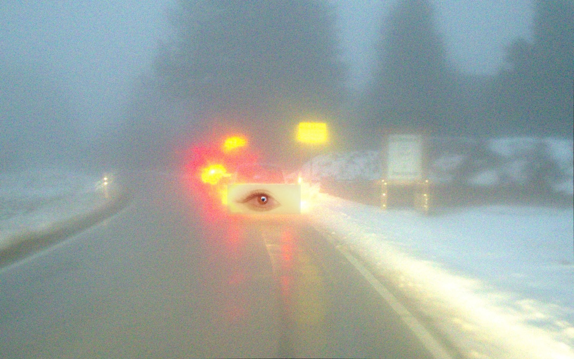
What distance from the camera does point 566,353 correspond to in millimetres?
7320

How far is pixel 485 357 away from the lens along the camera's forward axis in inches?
317

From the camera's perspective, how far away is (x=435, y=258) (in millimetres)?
14614

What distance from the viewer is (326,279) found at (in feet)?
113

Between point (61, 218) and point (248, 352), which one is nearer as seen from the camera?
point (248, 352)

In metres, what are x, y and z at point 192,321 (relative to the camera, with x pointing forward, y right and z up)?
(9.78, -0.88, -1.38)

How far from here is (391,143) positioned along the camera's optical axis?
28243mm

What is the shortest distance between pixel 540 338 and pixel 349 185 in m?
26.4

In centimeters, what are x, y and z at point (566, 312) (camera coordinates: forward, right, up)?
(946, 260, -125)

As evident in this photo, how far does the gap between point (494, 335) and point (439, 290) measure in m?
2.90

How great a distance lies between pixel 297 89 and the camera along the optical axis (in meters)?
34.4

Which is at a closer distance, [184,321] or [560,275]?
[184,321]

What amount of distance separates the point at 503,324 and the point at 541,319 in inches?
14.3

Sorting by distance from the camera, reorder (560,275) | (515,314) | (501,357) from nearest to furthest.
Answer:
(501,357) < (515,314) < (560,275)

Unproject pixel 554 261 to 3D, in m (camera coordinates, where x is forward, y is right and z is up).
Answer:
(16.68, 4.38, -1.38)

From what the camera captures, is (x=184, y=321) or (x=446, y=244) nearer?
(x=184, y=321)

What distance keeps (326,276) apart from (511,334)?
85.2 feet

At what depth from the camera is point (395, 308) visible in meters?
10.8

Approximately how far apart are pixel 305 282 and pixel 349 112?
5.90m

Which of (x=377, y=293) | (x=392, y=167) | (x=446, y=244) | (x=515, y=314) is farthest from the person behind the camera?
(x=392, y=167)

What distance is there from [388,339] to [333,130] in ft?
84.9

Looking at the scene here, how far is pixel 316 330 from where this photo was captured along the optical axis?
113 ft

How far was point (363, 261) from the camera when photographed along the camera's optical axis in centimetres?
1549
